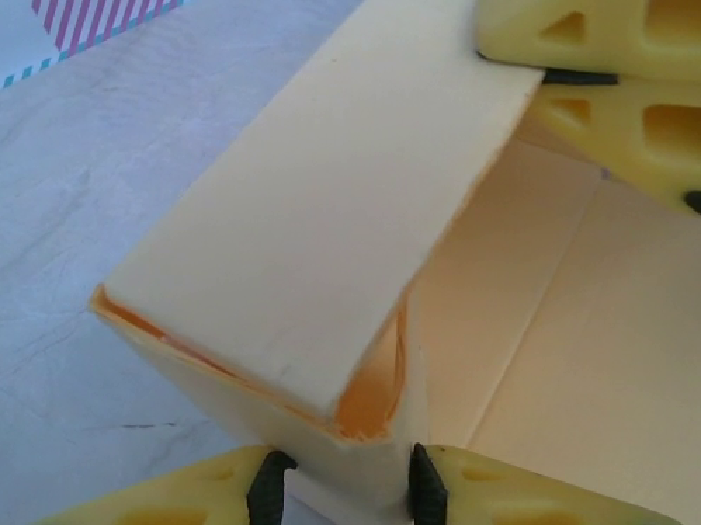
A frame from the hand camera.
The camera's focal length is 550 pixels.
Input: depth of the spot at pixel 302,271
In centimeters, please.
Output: Around 6.6 centimeters.
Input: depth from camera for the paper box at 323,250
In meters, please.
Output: Depth: 0.067 meters.
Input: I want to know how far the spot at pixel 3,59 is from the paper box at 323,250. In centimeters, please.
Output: My estimate is 37.1 centimeters.
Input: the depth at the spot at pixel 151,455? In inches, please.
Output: Its depth is about 6.6 inches.
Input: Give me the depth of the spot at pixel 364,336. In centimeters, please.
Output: That's 6.1 centimeters.
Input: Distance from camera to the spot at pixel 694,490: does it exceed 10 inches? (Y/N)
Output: N
